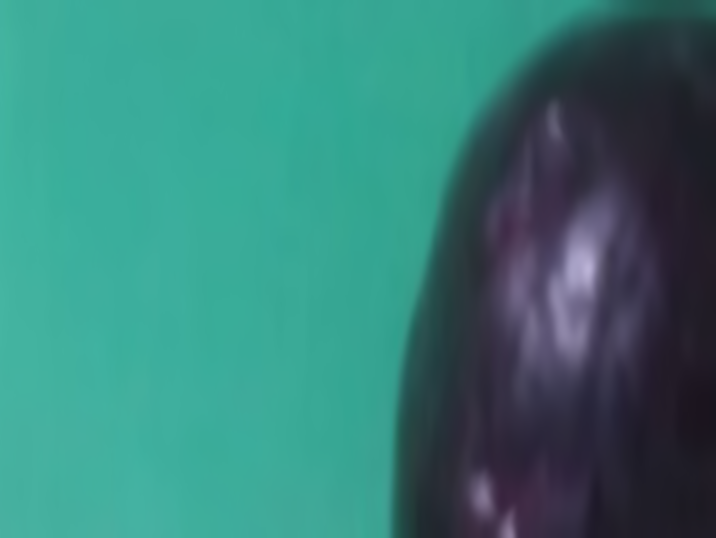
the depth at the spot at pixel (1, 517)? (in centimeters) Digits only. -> 21.6
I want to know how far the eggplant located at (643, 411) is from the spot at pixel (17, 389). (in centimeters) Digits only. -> 9.6
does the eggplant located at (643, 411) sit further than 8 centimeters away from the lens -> Yep.
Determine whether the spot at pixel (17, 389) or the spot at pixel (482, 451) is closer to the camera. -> spot at pixel (482, 451)
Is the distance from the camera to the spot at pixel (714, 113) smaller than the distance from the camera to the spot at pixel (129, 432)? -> Yep.
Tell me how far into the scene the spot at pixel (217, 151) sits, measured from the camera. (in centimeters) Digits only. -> 20.2
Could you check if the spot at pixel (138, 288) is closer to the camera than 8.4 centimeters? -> Nope.
